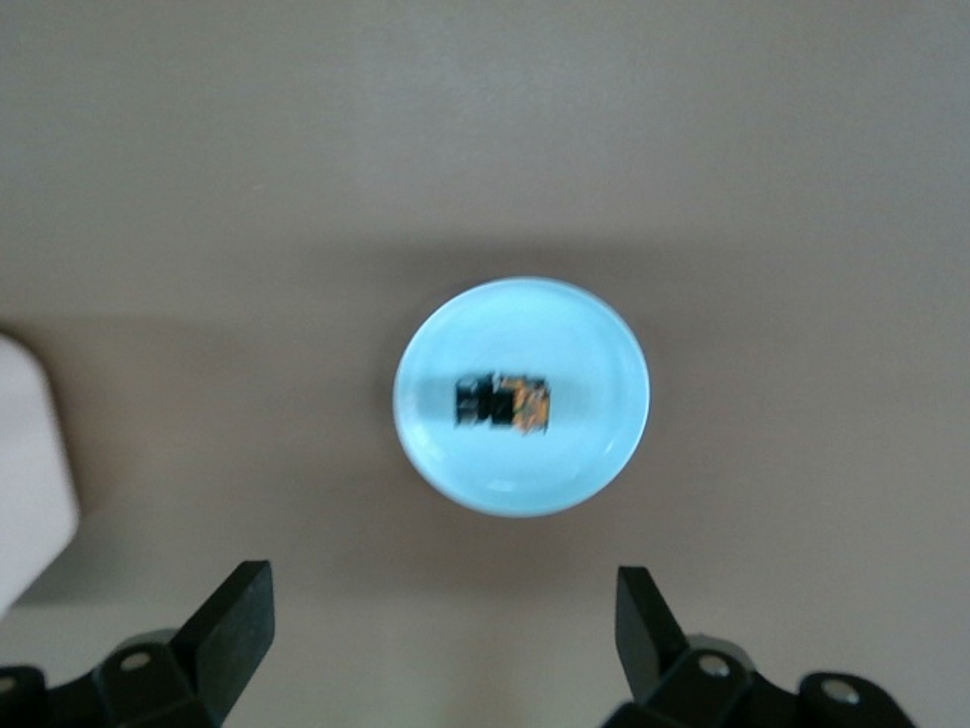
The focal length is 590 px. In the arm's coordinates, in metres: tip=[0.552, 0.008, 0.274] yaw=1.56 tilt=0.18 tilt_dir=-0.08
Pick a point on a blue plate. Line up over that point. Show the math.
Blue plate: pixel (520, 326)
Going straight down, the gripper lands at: (474, 337)
Error right in the picture ≈ 0.034 m
Error up in the picture ≈ 0.008 m
Picture right, in the arm's axes = (cos(yaw), sin(yaw)) = (cos(1.56), sin(1.56)) = (0.011, 1.000)
Picture up, in the arm's axes = (-sin(yaw), cos(yaw)) = (-1.000, 0.011)
Move = error right × picture right + error up × picture up = 0.034 × (0.011, 1.000) + 0.008 × (-1.000, 0.011) = (-0.008, 0.034) m
Target = tip + move = (0.552, 0.008) + (-0.008, 0.034) = (0.544, 0.042) m
Distance to move = √((-0.008)² + 0.034²) = 0.035 m
Lined up already (within 0.02 m)? 0.035 ≥ 0.02, so no
